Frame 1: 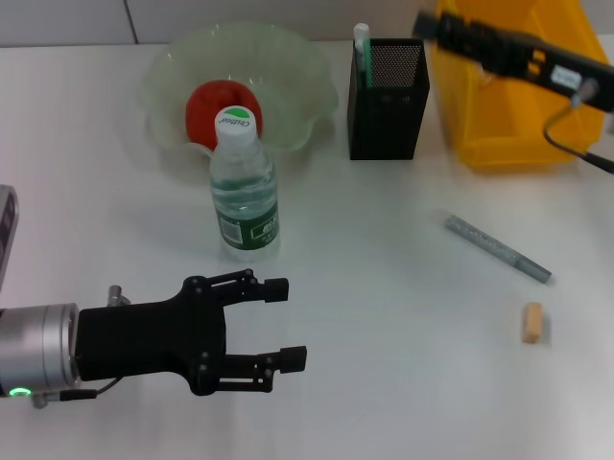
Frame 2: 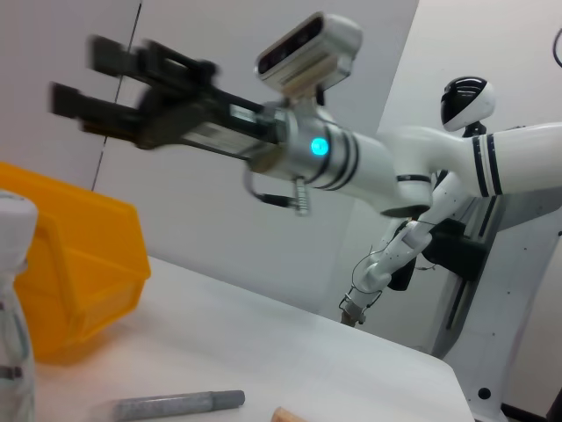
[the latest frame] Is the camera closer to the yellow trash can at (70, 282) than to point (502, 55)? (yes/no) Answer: Yes
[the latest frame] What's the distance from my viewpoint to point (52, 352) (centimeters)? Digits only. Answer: 42
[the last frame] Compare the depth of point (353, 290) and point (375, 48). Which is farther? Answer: point (353, 290)
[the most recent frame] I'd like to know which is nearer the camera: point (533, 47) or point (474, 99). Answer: point (474, 99)
